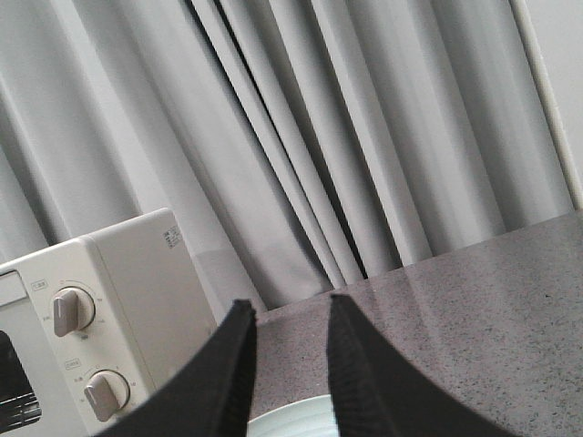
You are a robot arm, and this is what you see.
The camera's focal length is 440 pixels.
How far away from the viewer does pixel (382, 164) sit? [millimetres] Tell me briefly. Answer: Pixel (382, 164) is at a depth of 688 millimeters.
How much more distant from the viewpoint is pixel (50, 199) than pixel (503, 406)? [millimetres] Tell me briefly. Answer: In this image, pixel (50, 199) is behind pixel (503, 406) by roughly 436 millimeters.
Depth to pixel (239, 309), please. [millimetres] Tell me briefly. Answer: From the lens, pixel (239, 309) is about 104 millimeters away.
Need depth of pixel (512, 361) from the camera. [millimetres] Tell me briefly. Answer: Pixel (512, 361) sits 345 millimeters from the camera.
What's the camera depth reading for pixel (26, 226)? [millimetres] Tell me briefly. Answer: Measured from the camera, pixel (26, 226) is 746 millimeters away.
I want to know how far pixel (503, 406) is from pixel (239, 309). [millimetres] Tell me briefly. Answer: Pixel (503, 406) and pixel (239, 309) are 271 millimeters apart.
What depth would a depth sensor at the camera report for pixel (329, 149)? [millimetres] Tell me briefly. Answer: Looking through the camera, pixel (329, 149) is about 704 millimeters away.
